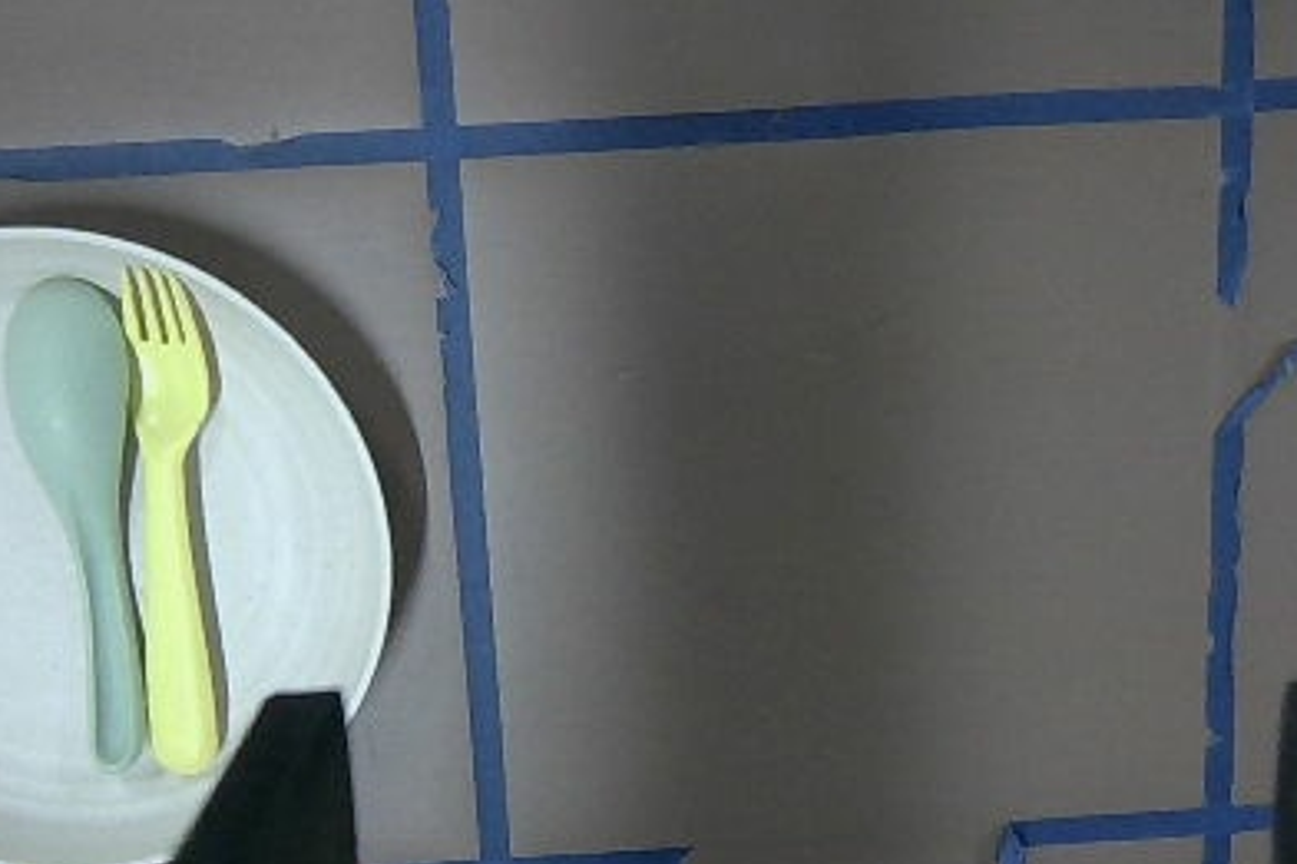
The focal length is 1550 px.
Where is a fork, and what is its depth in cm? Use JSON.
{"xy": [180, 561], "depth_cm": 47.2}
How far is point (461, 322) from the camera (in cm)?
47.2
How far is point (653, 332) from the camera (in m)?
0.474
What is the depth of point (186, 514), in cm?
47.5
